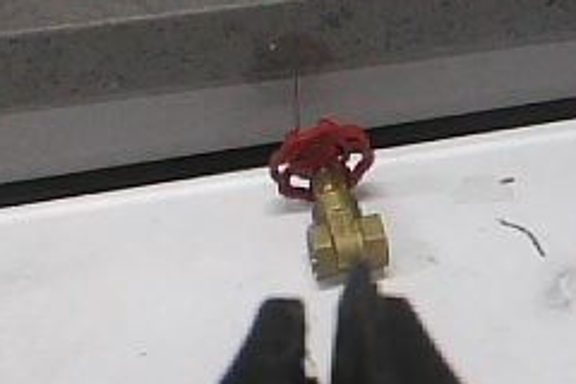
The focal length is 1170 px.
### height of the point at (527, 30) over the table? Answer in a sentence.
Relative to the table, the height of the point at (527, 30) is 0.060 meters.

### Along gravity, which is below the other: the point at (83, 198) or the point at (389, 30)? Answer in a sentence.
Of the point at (83, 198) and the point at (389, 30), the point at (83, 198) is lower.

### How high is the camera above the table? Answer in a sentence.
The camera is 0.346 meters above the table.

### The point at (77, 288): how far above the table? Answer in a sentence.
Relative to the table, the height of the point at (77, 288) is 0.000 meters.

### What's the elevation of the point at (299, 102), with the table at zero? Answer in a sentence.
The point at (299, 102) is 0.031 meters above the table.

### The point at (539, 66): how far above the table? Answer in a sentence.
The point at (539, 66) is 0.032 meters above the table.

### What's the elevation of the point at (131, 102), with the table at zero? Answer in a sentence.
Measured up from the table, the point at (131, 102) is at 0.045 meters.

